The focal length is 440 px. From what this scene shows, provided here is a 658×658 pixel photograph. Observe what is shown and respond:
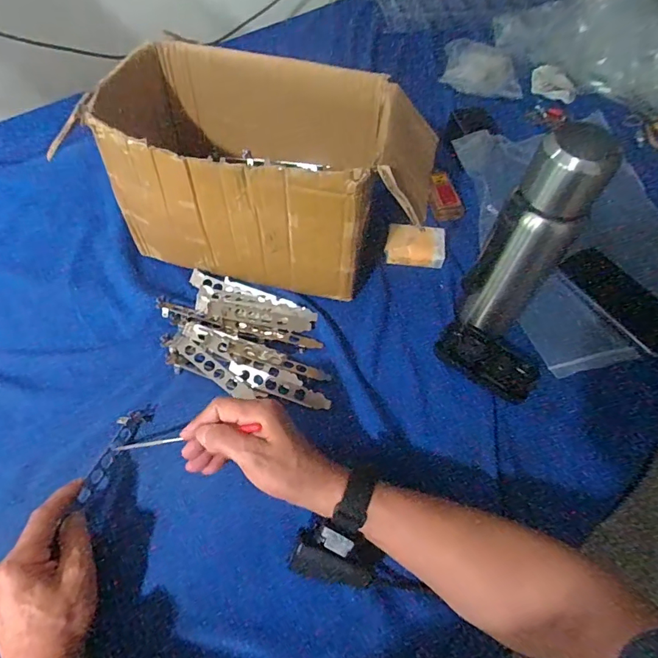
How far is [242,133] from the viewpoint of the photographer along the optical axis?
0.604 m

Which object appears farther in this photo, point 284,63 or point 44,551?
point 284,63

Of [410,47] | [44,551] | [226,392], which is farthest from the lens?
[410,47]

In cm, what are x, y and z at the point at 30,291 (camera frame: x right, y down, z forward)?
(-38.2, -4.8, 56.4)

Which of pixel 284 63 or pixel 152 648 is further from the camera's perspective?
pixel 284 63

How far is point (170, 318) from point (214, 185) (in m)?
0.177

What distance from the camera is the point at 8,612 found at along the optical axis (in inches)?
12.64

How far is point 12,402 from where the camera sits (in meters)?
0.480

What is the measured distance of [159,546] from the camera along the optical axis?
40.8cm

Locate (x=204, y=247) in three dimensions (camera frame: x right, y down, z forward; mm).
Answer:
(-147, -97, 523)

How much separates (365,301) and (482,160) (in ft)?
0.933

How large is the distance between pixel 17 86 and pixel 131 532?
97.5cm

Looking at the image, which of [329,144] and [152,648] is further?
[329,144]

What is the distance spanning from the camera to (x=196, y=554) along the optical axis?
0.408 m

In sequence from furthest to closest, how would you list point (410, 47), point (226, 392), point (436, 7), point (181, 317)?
point (436, 7) > point (410, 47) > point (181, 317) > point (226, 392)

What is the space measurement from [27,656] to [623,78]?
1144 mm

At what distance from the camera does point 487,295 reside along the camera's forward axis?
1.623 feet

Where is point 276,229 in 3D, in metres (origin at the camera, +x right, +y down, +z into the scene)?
(-0.056, -0.106, 0.471)

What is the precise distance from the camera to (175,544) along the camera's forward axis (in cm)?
41.1

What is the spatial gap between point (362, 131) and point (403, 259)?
0.545 ft

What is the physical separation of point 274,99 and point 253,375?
35.2cm

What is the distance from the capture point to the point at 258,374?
1.616 feet

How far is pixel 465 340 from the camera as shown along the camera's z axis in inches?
20.12
